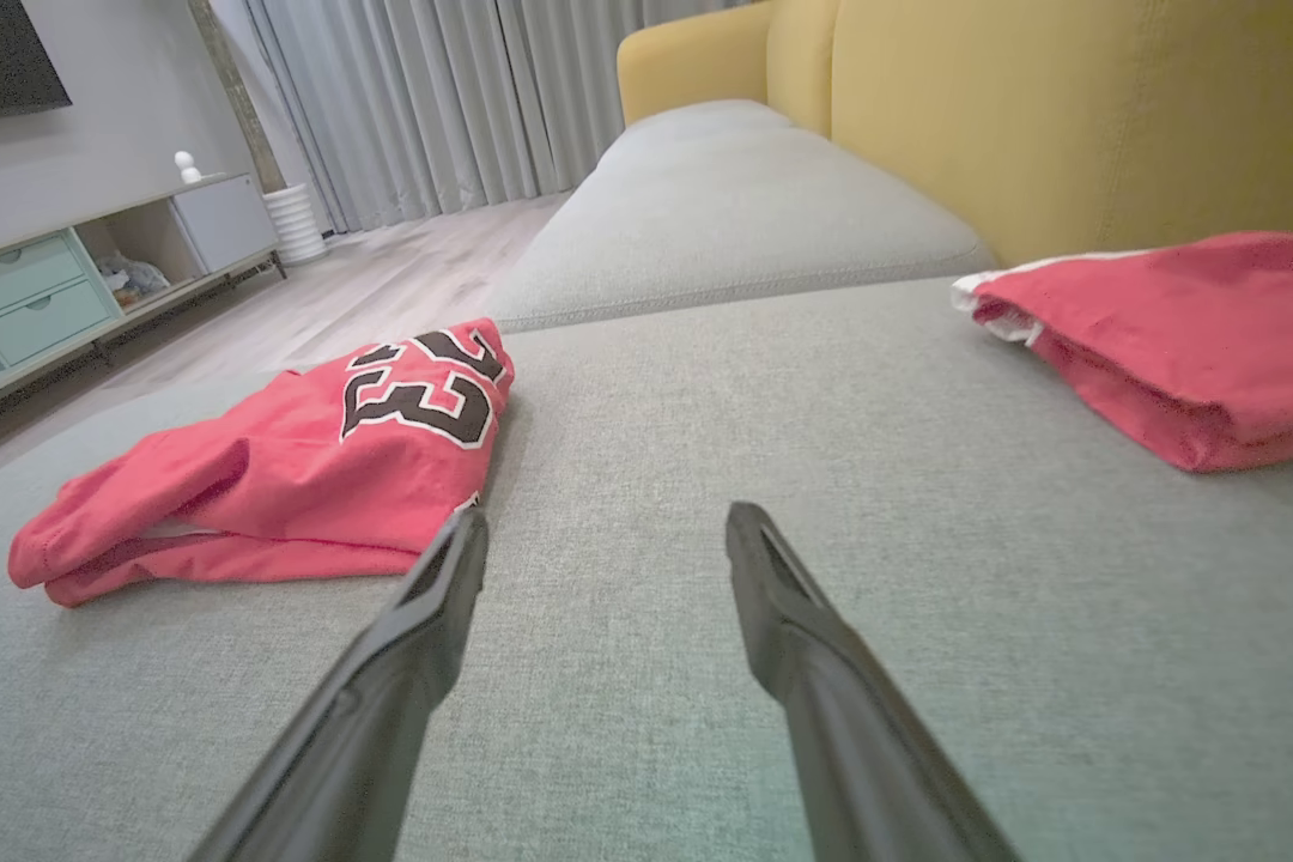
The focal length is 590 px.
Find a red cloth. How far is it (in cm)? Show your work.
Pixel: (307, 486)
Opposite edges: (10, 577), (497, 424)
Apparent span = √((497 − 10)² + (577 − 424)²) = 510 px
Physical span ≈ 20.3 cm
Distance from the camera = focal length × physical span ÷ apparent span = 590 × 20.3 ÷ 510 = 23.5 cm
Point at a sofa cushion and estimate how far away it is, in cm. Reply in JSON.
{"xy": [722, 211], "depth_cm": 68.4}
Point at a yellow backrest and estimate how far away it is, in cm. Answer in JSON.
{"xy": [1110, 123], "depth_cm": 44.2}
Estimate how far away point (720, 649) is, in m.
0.170
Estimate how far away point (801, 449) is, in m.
0.245
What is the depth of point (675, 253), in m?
0.624
